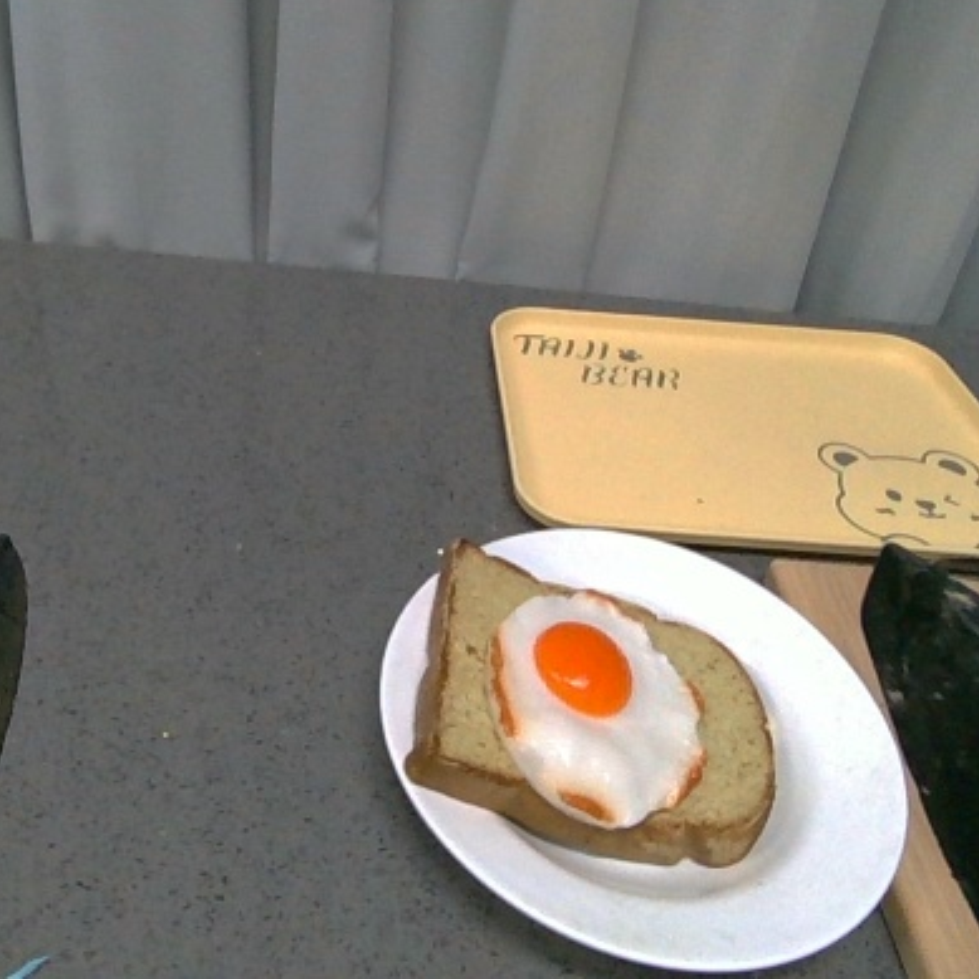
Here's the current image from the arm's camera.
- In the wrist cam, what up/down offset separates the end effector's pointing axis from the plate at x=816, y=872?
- down: 25.6 centimetres
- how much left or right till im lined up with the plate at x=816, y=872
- right: 15.7 centimetres
